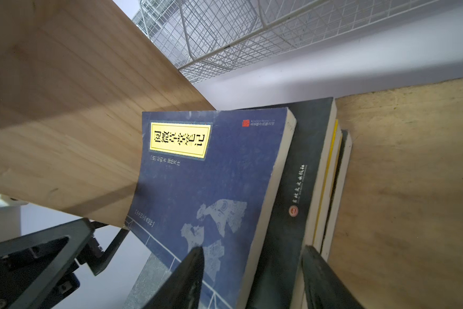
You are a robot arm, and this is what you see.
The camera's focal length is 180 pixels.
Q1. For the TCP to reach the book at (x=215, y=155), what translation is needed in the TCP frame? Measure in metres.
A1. left: 0.029 meters, up: 0.020 meters, forward: 0.069 meters

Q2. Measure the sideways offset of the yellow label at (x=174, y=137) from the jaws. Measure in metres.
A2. left: 0.079 meters

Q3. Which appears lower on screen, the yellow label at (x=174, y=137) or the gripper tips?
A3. the gripper tips

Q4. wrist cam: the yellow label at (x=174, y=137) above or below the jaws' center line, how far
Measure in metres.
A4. up: 0.018 meters

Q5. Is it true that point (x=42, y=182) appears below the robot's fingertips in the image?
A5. no

